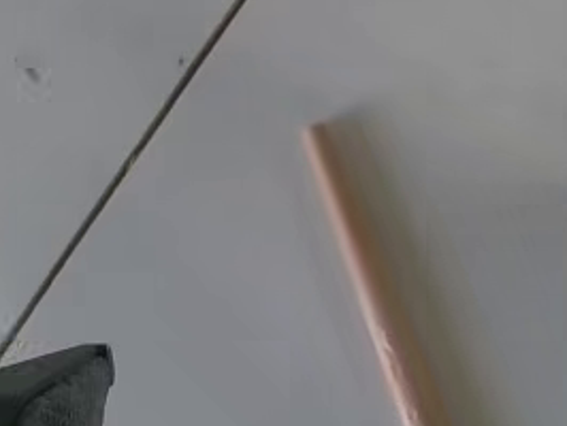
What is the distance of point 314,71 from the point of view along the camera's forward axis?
14.1cm

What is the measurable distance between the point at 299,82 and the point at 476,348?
5.2cm

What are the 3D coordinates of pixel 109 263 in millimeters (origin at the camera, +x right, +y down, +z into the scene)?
(-30, 9, 145)

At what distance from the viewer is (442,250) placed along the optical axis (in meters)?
0.134

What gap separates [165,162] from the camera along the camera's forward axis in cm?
14.5

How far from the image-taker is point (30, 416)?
75mm

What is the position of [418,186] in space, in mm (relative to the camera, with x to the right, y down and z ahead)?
(21, -4, 136)

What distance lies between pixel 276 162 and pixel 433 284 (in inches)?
1.28

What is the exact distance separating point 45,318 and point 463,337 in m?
0.071

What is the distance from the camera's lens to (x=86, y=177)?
0.148 m

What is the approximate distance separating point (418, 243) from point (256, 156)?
0.100 ft

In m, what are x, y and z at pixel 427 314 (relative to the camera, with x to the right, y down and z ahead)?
(0.023, 0.016, 0.133)

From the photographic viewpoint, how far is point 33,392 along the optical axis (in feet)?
0.259

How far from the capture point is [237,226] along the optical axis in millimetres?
141

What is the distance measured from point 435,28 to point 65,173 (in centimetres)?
6.7

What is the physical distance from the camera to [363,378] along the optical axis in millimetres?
134

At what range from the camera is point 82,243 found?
0.481 feet

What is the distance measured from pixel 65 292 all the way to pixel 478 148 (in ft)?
0.241
